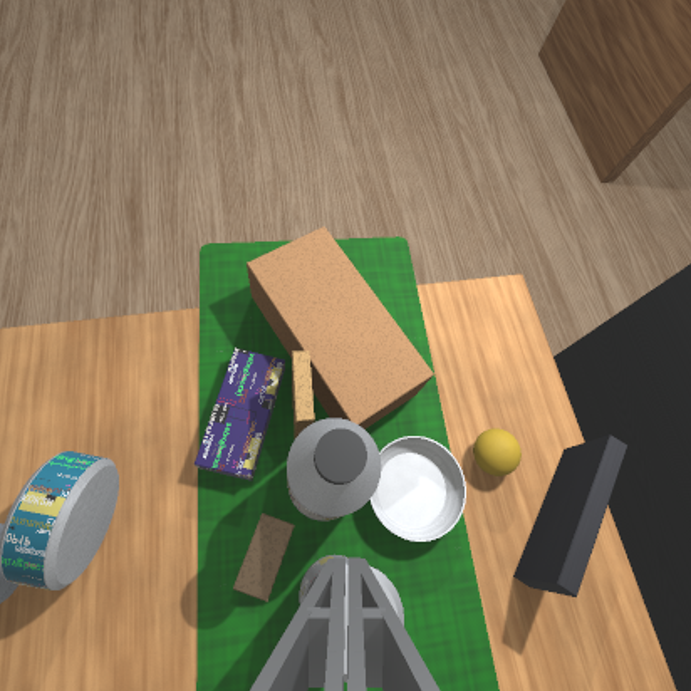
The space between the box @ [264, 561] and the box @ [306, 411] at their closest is 61 millimeters.
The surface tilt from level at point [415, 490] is 0°.
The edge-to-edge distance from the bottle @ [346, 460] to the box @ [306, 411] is 5 millimeters.
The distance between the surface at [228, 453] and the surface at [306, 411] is 86 millimeters.
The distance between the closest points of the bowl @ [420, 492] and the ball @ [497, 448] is 20 millimeters.
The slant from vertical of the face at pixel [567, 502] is 0°.
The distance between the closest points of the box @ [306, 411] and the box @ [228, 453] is 10 millimeters.
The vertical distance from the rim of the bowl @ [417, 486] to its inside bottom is 20 millimeters.
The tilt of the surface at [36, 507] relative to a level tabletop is 6°.
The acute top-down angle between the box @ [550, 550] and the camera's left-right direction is 57°.
